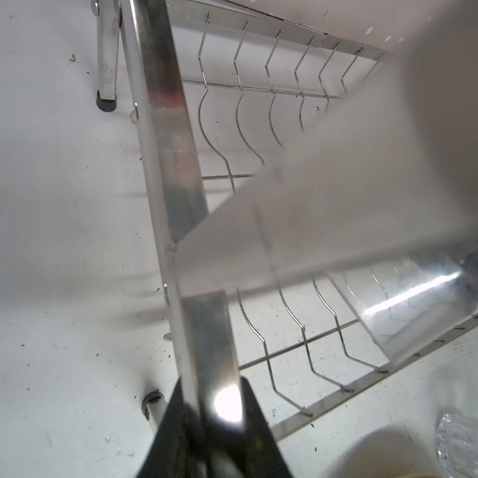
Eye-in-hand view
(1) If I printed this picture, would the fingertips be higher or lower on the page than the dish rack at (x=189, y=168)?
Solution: In the picture, the fingertips appear lower than the dish rack at (x=189, y=168).
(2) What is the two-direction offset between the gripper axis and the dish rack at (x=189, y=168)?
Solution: The gripper should go 0.5 centimetres left and 6.9 centimetres up.
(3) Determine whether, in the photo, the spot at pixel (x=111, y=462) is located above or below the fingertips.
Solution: The spot at pixel (x=111, y=462) appears below the fingertips in the photo.
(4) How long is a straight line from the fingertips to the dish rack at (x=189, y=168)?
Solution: 7.1 centimetres, roughly.
